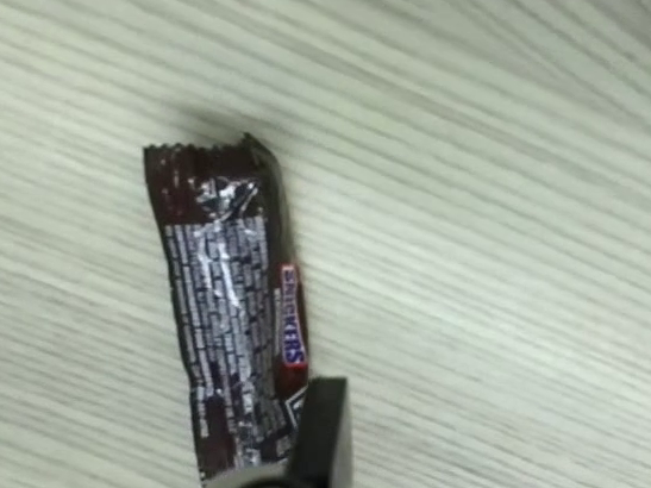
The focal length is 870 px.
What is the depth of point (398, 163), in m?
0.237
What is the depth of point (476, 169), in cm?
23.9
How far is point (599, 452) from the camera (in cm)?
27.5
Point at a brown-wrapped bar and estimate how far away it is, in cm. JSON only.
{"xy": [214, 183], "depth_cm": 21.0}
